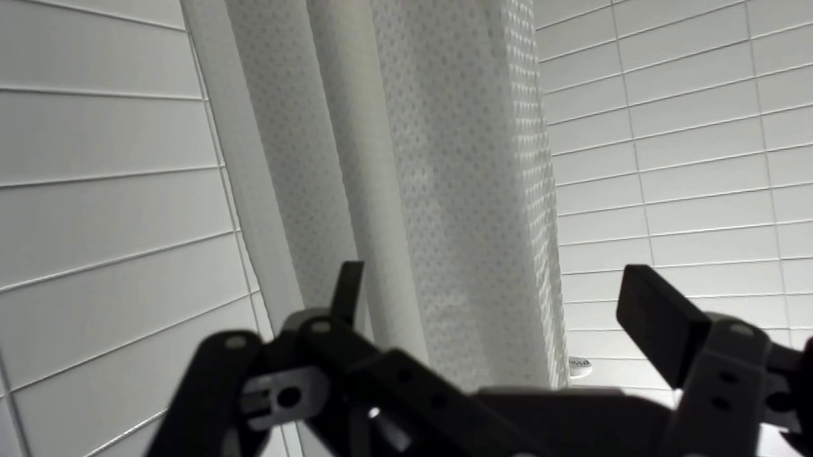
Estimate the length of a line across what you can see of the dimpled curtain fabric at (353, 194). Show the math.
Physical size ≈ 22.5 cm
Edges: (236, 203), (552, 181)
Size in the image = √((552 - 236)² + (203 - 181)²) = 317 px
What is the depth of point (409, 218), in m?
0.28
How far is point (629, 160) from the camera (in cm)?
108.6
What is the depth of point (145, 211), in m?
0.44
